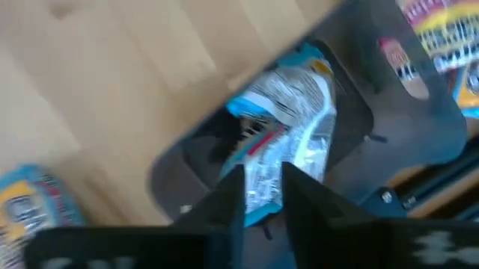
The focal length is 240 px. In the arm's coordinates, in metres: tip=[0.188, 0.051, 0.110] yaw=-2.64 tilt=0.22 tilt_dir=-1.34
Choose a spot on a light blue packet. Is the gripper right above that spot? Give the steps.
Light blue packet: at (288, 134)
Where the gripper would land: (242, 134)
Offset right in the image ≈ 0.024 m
Offset up in the image ≈ 0.011 m
Image right, in the arm's axes = (cos(yaw), sin(yaw)) = (cos(-2.64), sin(-2.64)) = (-0.877, -0.481)
Image up, in the arm's axes = (-sin(yaw), cos(yaw)) = (0.481, -0.877)
Move = offset right * image right + offset up * image up = 0.024 * (-0.877, -0.481) + 0.011 * (0.481, -0.877) = (-0.016, -0.021) m
Goal = tip + move = (0.188, 0.051) + (-0.016, -0.021) = (0.172, 0.030) m
Length of the move = sqrt((-0.016)^2 + (-0.021)^2) = 0.026 m
Lined up (within 0.02 m)? 0.026 >= 0.02, so no
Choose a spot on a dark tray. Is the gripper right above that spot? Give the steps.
Dark tray: at (405, 128)
Where the gripper would land: (242, 134)
Offset right in the image ≈ 0.170 m
Offset up in the image ≈ 0.005 m
Image right, in the arm's axes = (cos(yaw), sin(yaw)) = (cos(-2.64), sin(-2.64)) = (-0.877, -0.481)
Image up, in the arm's axes = (-sin(yaw), cos(yaw)) = (0.481, -0.877)
Move = offset right * image right + offset up * image up = 0.170 * (-0.877, -0.481) + 0.005 * (0.481, -0.877) = (-0.147, -0.086) m
Goal = tip + move = (0.188, 0.051) + (-0.147, -0.086) = (0.041, -0.035) m
Length of the move = sqrt((-0.147)^2 + (-0.086)^2) = 0.170 m
Lined up (within 0.02 m)? 0.170 >= 0.02, so no
